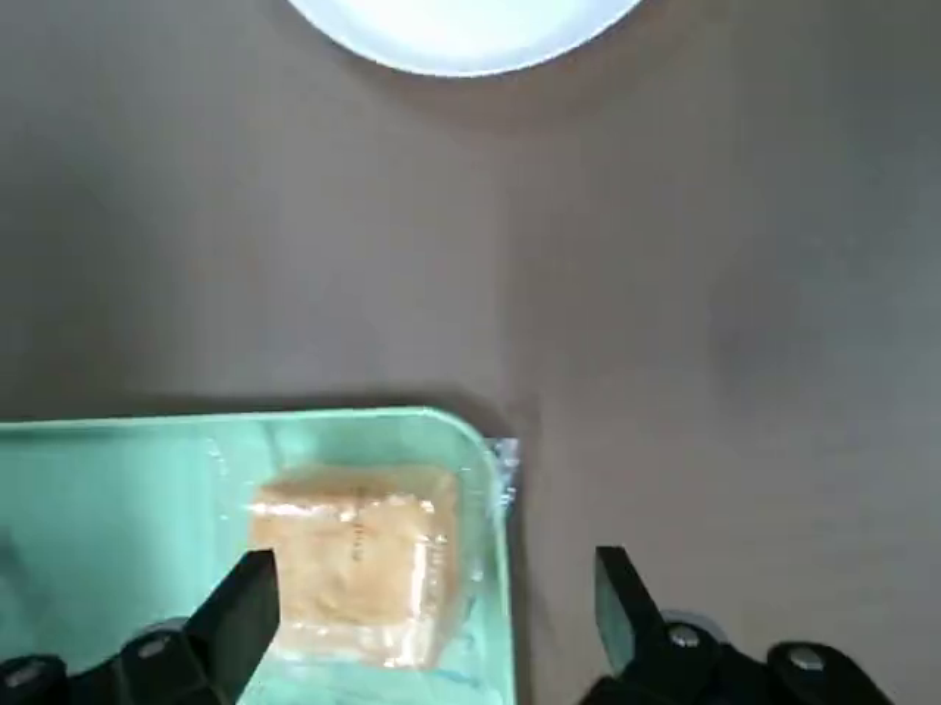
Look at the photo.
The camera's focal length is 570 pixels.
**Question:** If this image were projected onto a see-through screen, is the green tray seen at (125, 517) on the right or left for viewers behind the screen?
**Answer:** Right

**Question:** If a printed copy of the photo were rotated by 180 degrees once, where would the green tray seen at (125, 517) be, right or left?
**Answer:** Right

